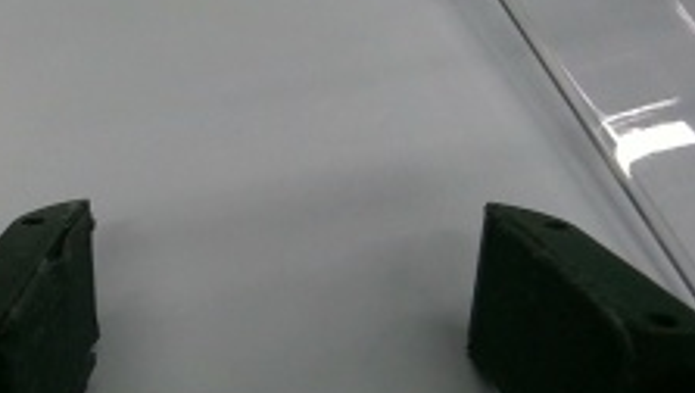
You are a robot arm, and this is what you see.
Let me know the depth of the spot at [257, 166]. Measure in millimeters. 128 millimeters.
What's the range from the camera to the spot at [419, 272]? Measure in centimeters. 12.1 centimeters.
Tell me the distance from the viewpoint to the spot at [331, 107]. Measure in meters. 0.138 meters.
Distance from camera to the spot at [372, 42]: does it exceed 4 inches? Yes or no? Yes.
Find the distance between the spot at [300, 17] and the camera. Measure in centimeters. 14.9 centimeters.
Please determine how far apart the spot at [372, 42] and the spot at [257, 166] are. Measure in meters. 0.040 meters.
